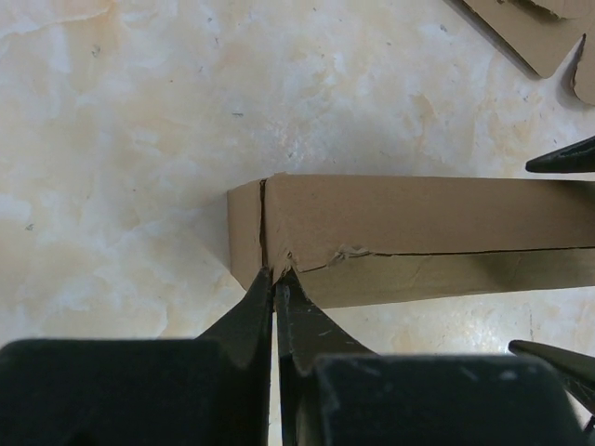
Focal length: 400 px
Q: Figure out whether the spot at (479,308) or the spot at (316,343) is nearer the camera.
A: The spot at (316,343).
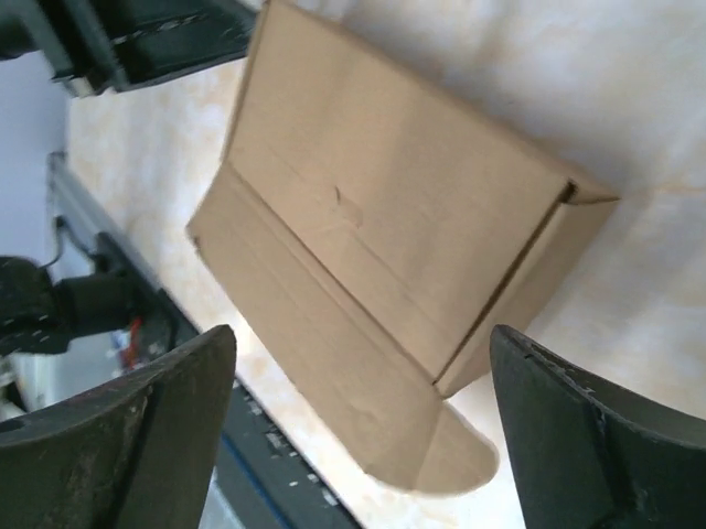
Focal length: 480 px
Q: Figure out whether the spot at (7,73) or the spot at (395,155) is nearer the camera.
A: The spot at (395,155).
